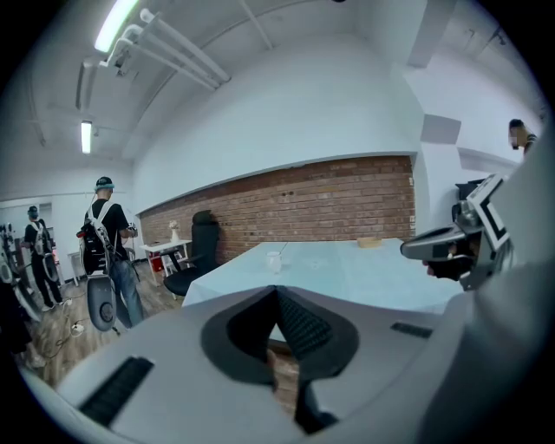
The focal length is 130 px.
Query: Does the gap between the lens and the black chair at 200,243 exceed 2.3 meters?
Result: no
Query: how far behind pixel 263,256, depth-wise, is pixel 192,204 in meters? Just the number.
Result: 0.78
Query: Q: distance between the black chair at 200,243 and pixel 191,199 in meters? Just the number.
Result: 0.69
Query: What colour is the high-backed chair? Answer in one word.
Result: Black
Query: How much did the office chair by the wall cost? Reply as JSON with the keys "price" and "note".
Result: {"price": null, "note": "The chair's price can't be told from the photo."}
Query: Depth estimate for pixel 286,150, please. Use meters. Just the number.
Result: 0.97
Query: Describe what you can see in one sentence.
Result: Past my gripper is a room with a pale-covered table, a brick strip along a white wall, an office chair, and people wearing equipment on their backs at the left.
